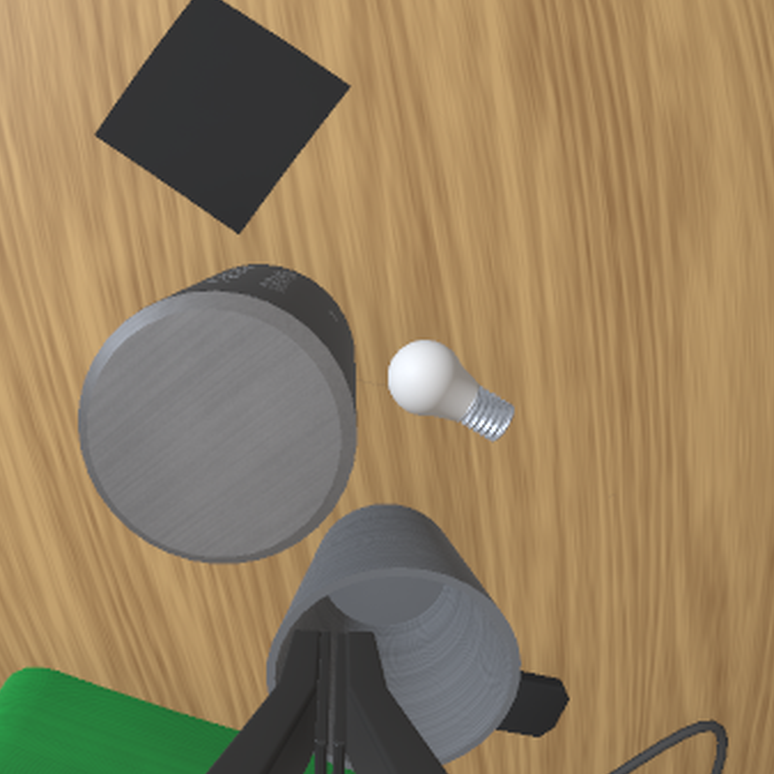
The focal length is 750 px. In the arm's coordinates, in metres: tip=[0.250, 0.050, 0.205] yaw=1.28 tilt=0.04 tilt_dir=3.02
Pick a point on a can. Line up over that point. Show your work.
Can: pixel (223, 416)
Where the gripper would land: (341, 449)
Offset right in the image ≈ -0.029 m
Offset up in the image ≈ 0.042 m
Image right, in the arm's axes = (cos(yaw), sin(yaw)) = (cos(1.28), sin(1.28)) = (0.287, 0.958)
Image up, in the arm's axes = (-sin(yaw), cos(yaw)) = (-0.958, 0.287)
Move = offset right × image right + offset up × image up = -0.029 × (0.287, 0.958) + 0.042 × (-0.958, 0.287) = (-0.049, -0.016) m
Target = tip + move = (0.250, 0.050) + (-0.049, -0.016) = (0.201, 0.034) m
Distance to move = √((-0.049)² + (-0.016)²) = 0.052 m
Already lined up (within 0.02 m)? 0.052 ≥ 0.02, so no
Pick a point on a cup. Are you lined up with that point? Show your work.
Cup: pixel (409, 623)
Where the gripper would land: (341, 449)
Offset right in the image ≈ 0.032 m
Offset up in the image ≈ -0.077 m
Image right, in the arm's axes = (cos(yaw), sin(yaw)) = (cos(1.28), sin(1.28)) = (0.287, 0.958)
Image up, in the arm's axes = (-sin(yaw), cos(yaw)) = (-0.958, 0.287)
Move = offset right × image right + offset up × image up = 0.032 × (0.287, 0.958) + (-0.077) × (-0.958, 0.287) = (0.083, 0.009) m
Target = tip + move = (0.250, 0.050) + (0.083, 0.009) = (0.333, 0.059) m
Distance to move = √(0.083² + 0.009²) = 0.083 m
Lined up (within 0.02 m)? 0.083 ≥ 0.02, so no
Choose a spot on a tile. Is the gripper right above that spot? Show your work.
Tile: pixel (221, 109)
Where the gripper would land: (341, 449)
Offset right in the image ≈ -0.049 m
Offset up in the image ≈ 0.133 m
Image right, in the arm's axes = (cos(yaw), sin(yaw)) = (cos(1.28), sin(1.28)) = (0.287, 0.958)
Image up, in the arm's axes = (-sin(yaw), cos(yaw)) = (-0.958, 0.287)
Move = offset right × image right + offset up × image up = -0.049 × (0.287, 0.958) + 0.133 × (-0.958, 0.287) = (-0.141, -0.009) m
Target = tip + move = (0.250, 0.050) + (-0.141, -0.009) = (0.109, 0.041) m
Distance to move = √((-0.141)² + (-0.009)²) = 0.141 m
Lined up (within 0.02 m)? 0.141 ≥ 0.02, so no
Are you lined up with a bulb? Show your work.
Bulb: pixel (446, 389)
Where the gripper would land: (341, 449)
Offset right in the image ≈ 0.037 m
Offset up in the image ≈ 0.033 m
Image right, in the arm's axes = (cos(yaw), sin(yaw)) = (cos(1.28), sin(1.28)) = (0.287, 0.958)
Image up, in the arm's axes = (-sin(yaw), cos(yaw)) = (-0.958, 0.287)
Move = offset right × image right + offset up × image up = 0.037 × (0.287, 0.958) + 0.033 × (-0.958, 0.287) = (-0.021, 0.045) m
Target = tip + move = (0.250, 0.050) + (-0.021, 0.045) = (0.229, 0.095) m
Distance to move = √((-0.021)² + 0.045²) = 0.050 m
Lined up (within 0.02 m)? 0.050 ≥ 0.02, so no
